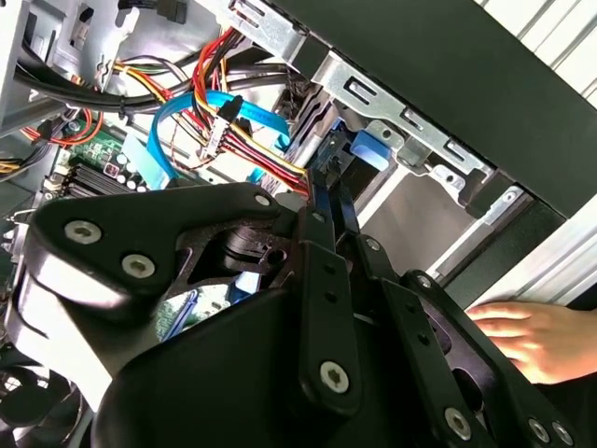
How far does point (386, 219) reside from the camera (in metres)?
0.287

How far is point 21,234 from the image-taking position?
31.2 centimetres

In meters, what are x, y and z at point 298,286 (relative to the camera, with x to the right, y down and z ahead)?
(0.000, 0.015, 0.086)

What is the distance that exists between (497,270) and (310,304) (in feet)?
0.406

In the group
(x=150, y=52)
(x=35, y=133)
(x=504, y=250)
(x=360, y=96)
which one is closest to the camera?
(x=360, y=96)

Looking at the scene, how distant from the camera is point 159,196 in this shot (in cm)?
9.1

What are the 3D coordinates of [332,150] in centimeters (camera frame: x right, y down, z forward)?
(1.5, -3.1, 16.1)

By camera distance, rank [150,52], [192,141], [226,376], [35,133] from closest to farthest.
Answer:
[226,376]
[35,133]
[150,52]
[192,141]

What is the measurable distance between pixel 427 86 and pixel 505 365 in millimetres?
91

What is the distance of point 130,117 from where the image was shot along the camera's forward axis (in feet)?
0.969

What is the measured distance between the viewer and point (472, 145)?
13.9 centimetres

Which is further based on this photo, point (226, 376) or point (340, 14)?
point (340, 14)

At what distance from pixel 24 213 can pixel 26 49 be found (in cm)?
18.7

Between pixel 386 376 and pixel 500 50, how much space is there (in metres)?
0.112

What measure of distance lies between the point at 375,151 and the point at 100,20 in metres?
0.186

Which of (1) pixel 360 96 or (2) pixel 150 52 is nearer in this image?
(1) pixel 360 96

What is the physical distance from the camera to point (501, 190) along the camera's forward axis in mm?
151

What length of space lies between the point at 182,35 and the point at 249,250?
229mm

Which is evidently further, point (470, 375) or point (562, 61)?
point (562, 61)

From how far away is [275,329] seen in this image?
7.9 centimetres

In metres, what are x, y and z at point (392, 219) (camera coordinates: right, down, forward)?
(0.072, -0.002, 0.279)

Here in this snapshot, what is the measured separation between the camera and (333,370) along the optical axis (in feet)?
0.217

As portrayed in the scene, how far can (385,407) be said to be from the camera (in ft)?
0.236
